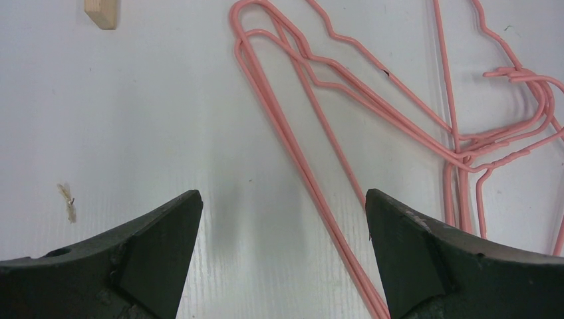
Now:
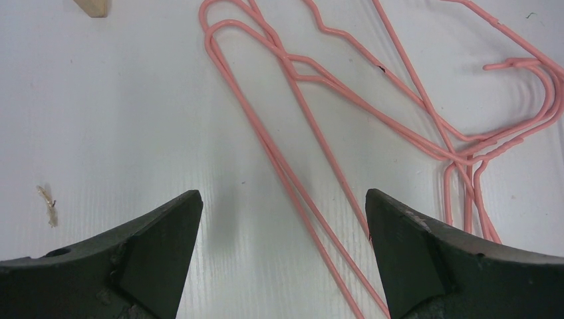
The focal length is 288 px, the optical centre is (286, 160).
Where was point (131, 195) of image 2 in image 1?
[148, 192]
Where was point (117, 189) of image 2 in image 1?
[134, 186]
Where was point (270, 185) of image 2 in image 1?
[282, 183]
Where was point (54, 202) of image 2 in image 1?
[72, 199]
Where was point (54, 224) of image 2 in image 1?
[73, 220]
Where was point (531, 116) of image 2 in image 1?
[526, 119]
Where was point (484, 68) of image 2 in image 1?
[484, 75]
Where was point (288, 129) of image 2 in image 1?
[300, 130]
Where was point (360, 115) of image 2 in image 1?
[367, 117]
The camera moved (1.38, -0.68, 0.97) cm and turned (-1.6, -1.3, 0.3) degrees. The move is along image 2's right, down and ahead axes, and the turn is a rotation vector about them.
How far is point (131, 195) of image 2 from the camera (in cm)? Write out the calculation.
Same point in image 1: (148, 192)
Lens distortion: small
Without the rotation = (148, 192) rotated by (1.6, 1.3, -0.3) degrees = (156, 184)
Parallax in x = 156 - 131 = 25 px
Pixels from centre = 156 - 286 = -130 px
Depth = (focal length * move right - pixels from centre * move ahead) / parallax = (288 * 1.38 - (-130) * 0.97) / 25 = (397.44 - (-126.1)) / 25 = 523.54 / 25 = 20.9 cm
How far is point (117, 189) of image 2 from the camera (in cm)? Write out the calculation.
Same point in image 1: (134, 186)
Lens distortion: small
Without the rotation = (134, 186) rotated by (1.6, 1.3, -0.3) degrees = (143, 178)
Parallax in x = 143 - 117 = 26 px
Pixels from centre = 143 - 286 = -143 px
Depth = (focal length * move right - pixels from centre * move ahead) / parallax = (288 * 1.38 - (-143) * 0.97) / 26 = (397.44 - (-138.71)) / 26 = 536.15 / 26 = 20.6 cm
